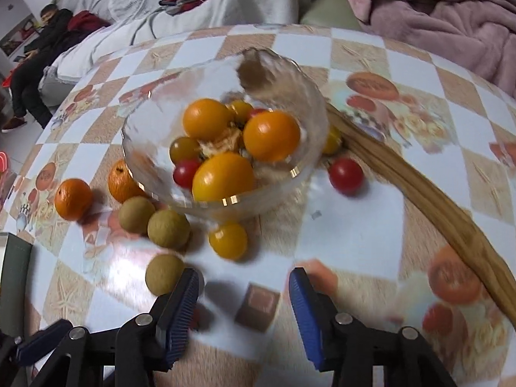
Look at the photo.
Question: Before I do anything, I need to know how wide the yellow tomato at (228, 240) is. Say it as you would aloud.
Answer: Twenty-one millimetres.

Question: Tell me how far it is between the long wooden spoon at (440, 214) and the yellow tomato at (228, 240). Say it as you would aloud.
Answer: One hundred thirty-four millimetres.

